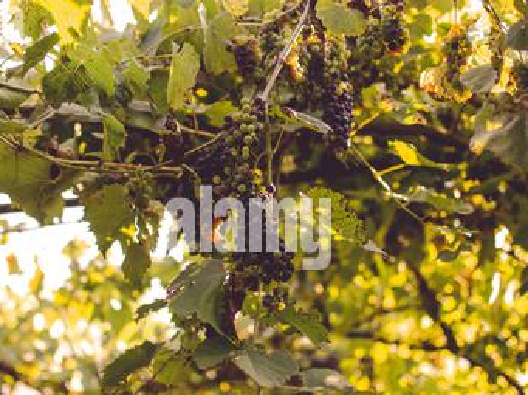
**How long is the yellowing leaf at (181, 75)?**
Best guess, 9 centimetres.

**what is distance of the grape leaf at (20, 178) to the camera**
The grape leaf at (20, 178) sits about 180 centimetres away.

**Estimate depth: the yellowing leaf at (181, 75).**
165 centimetres, roughly.

